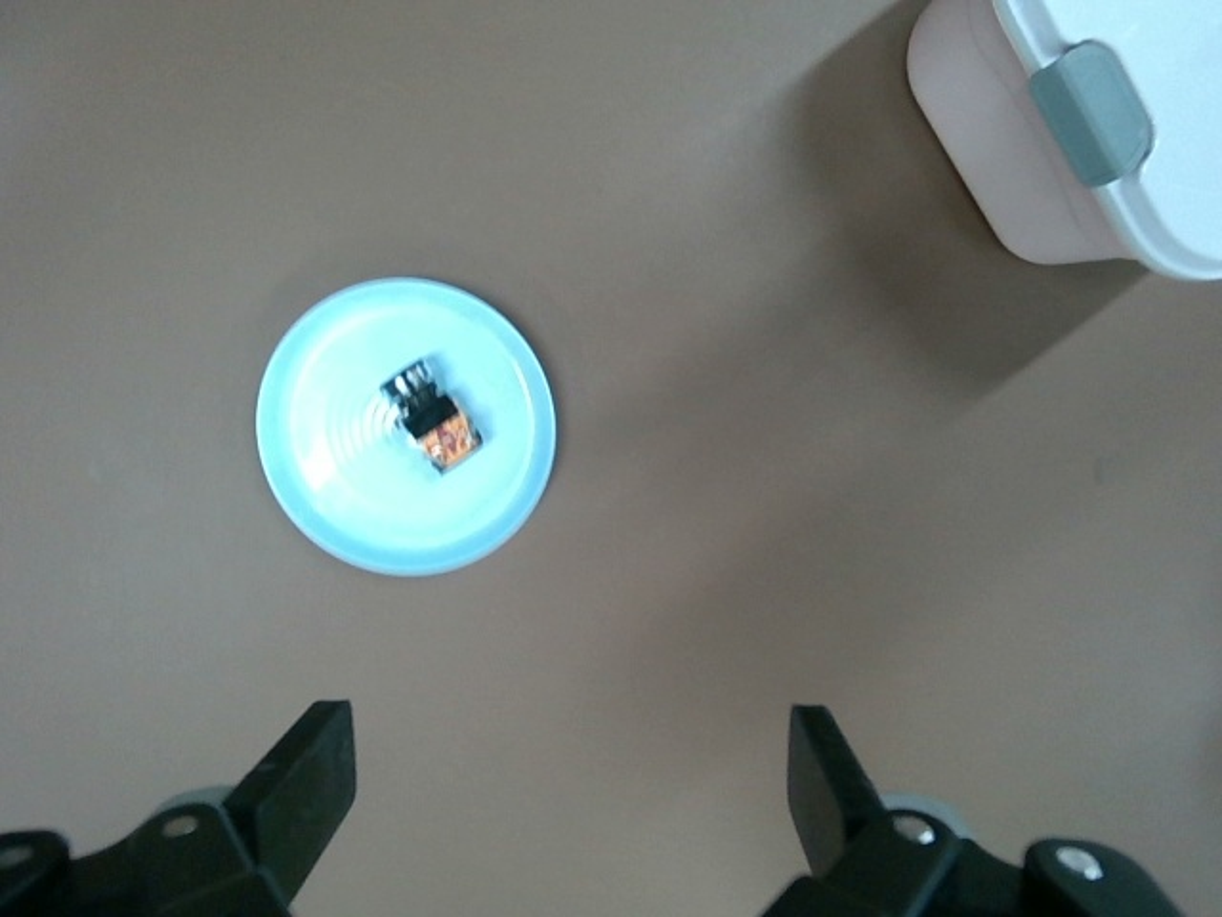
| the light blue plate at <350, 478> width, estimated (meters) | 0.19 |
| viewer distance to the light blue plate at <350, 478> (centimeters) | 48 |
